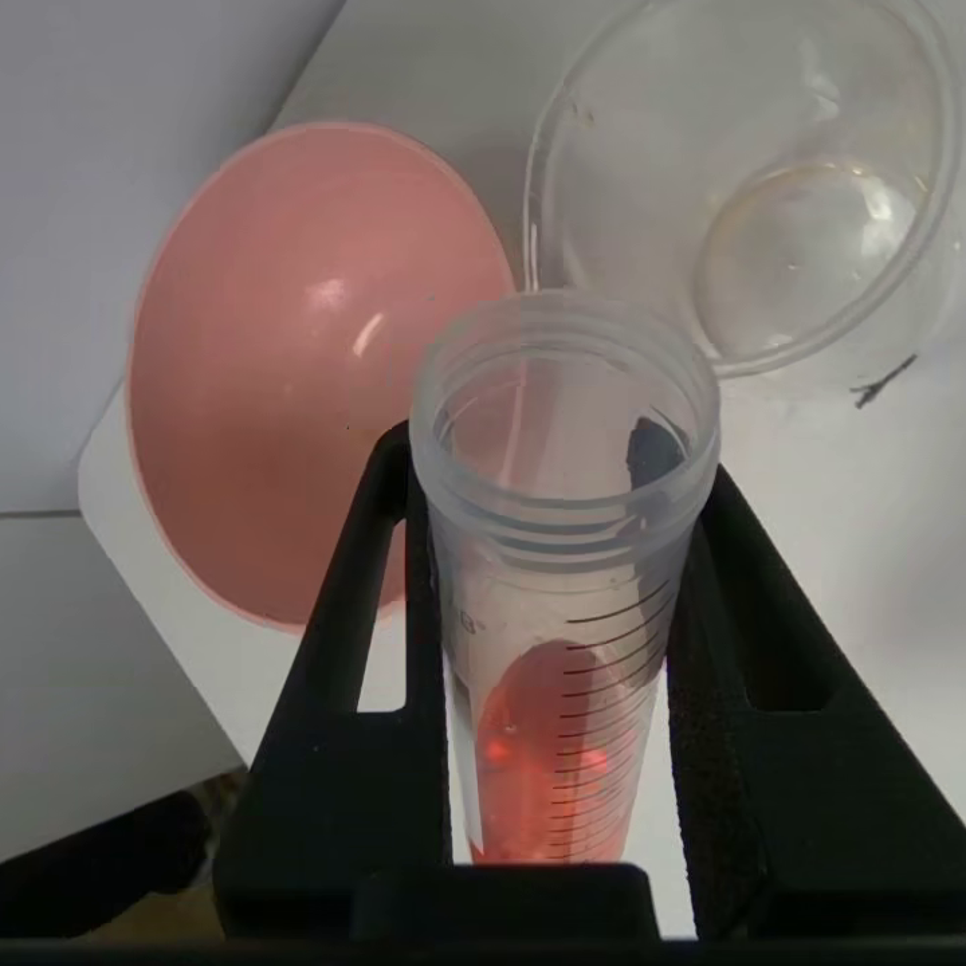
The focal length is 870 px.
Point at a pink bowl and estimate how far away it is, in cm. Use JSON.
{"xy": [332, 250], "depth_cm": 30.1}
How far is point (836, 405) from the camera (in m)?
0.253
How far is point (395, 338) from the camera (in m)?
0.313
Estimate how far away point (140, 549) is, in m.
0.402
